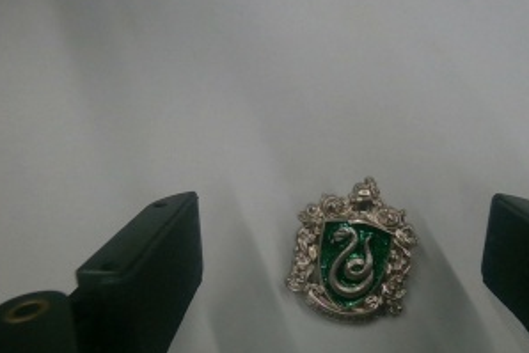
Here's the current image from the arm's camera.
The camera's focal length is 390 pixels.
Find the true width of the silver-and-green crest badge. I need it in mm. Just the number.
32
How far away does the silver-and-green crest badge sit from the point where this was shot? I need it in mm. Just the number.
105
